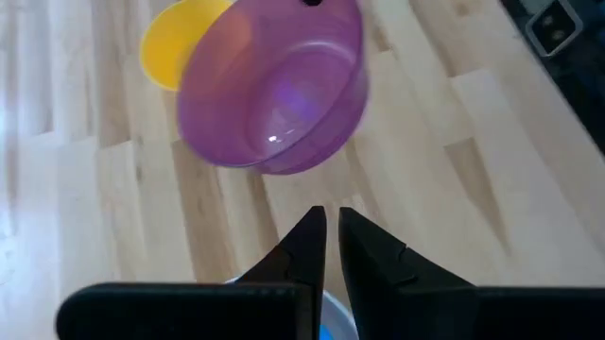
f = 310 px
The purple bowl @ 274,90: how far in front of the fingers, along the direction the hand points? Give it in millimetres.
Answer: 114 millimetres
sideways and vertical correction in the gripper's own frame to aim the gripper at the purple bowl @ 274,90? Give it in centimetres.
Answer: left 3.1 centimetres; up 3.8 centimetres
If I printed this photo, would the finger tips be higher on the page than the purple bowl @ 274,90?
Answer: no
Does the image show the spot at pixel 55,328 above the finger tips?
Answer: no
